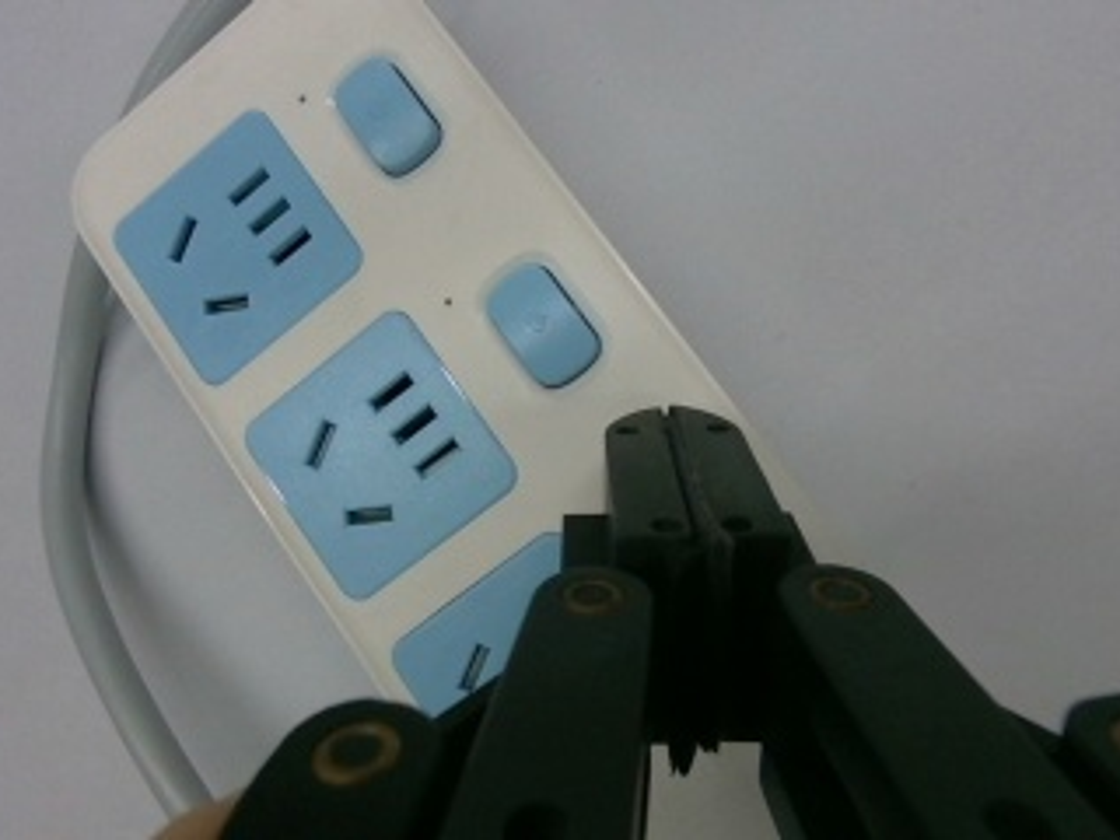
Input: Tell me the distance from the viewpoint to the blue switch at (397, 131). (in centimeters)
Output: Approximately 11.7 cm.
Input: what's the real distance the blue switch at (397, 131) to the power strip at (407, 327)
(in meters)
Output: They're about 0.031 m apart.
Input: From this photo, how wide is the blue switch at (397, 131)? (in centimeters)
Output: Something like 1.2 cm.
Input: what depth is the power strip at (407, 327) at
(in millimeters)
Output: About 117 mm from the camera.
